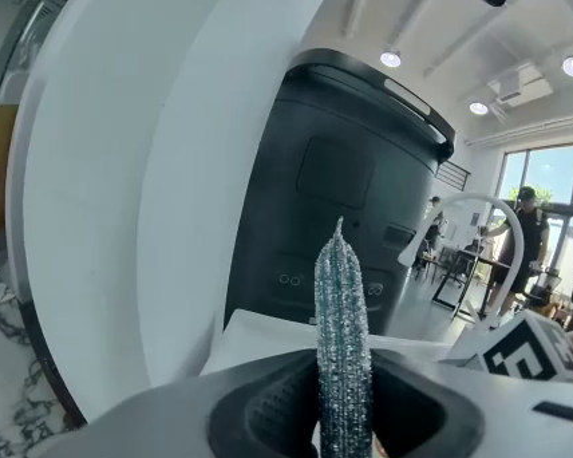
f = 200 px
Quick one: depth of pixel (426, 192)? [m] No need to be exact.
I'd say 0.47m.
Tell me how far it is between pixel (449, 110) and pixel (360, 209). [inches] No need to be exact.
Roughly 246in.
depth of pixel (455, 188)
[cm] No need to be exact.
Around 464cm.
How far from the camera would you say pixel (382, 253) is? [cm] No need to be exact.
About 47cm from the camera.
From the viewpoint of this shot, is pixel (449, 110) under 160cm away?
No.
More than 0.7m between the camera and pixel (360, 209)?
No.
